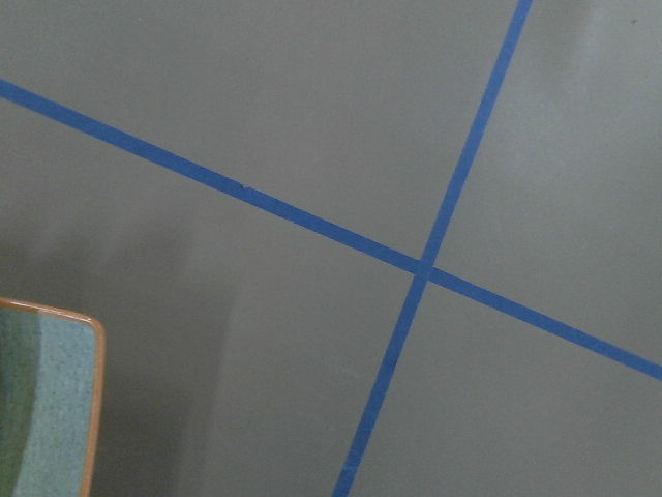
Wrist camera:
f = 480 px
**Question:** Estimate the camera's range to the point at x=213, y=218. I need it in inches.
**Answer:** 12.1

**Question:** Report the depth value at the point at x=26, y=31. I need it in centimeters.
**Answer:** 29.1

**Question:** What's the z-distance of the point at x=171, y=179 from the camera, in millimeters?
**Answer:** 303

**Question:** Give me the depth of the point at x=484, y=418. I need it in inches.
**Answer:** 13.2

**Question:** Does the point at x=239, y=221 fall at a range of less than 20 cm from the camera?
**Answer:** Nope.

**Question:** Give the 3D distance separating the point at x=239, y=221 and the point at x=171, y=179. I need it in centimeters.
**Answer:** 4.9

